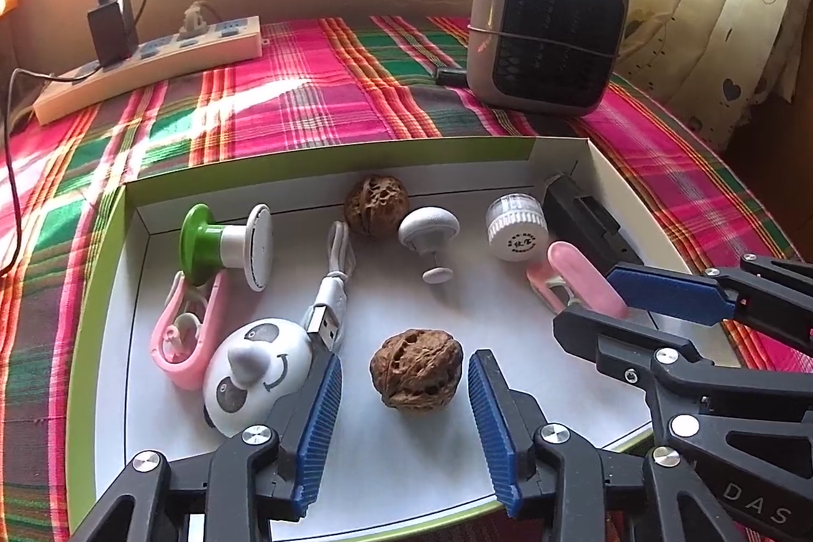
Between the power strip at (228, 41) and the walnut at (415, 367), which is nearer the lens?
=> the walnut
